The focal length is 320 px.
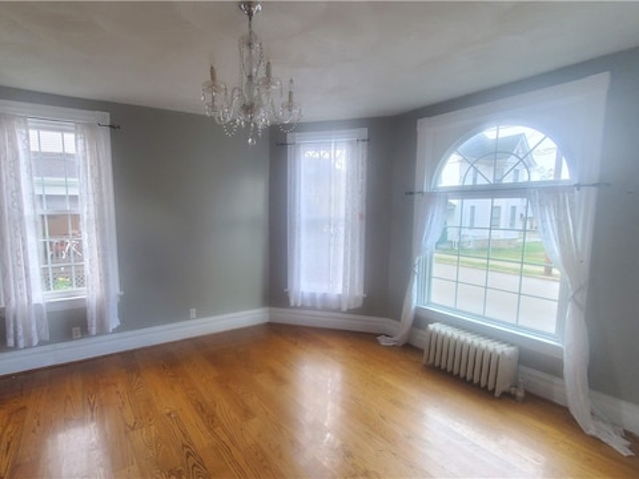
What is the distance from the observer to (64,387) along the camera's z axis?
237 centimetres

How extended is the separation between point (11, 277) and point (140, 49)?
2.15 m

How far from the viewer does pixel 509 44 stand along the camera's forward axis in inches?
83.4

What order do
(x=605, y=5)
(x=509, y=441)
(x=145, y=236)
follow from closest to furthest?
(x=605, y=5)
(x=509, y=441)
(x=145, y=236)

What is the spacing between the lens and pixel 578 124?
98.7 inches

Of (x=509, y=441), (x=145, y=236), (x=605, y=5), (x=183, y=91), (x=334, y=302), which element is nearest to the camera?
(x=605, y=5)

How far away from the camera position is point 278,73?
7.66 feet

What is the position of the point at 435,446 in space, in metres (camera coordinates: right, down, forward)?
(0.69, 1.28, 2.10)

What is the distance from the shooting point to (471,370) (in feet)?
9.36

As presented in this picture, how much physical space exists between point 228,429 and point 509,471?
1656 millimetres

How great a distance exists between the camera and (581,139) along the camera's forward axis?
2493 millimetres

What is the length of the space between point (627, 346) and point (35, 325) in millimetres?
4432

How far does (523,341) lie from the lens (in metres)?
2.84

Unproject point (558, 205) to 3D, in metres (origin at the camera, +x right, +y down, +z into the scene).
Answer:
(1.67, -0.24, 2.55)

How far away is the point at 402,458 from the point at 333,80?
2.62 meters

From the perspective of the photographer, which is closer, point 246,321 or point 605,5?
point 605,5

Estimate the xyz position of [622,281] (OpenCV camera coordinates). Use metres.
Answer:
(1.93, 0.27, 2.38)

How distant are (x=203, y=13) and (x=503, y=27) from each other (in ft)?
5.34

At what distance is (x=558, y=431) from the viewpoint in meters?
2.35

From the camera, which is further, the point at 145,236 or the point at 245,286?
the point at 245,286

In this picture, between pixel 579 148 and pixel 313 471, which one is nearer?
pixel 313 471

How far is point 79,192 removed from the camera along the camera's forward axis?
105 inches

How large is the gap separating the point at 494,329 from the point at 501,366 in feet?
1.30
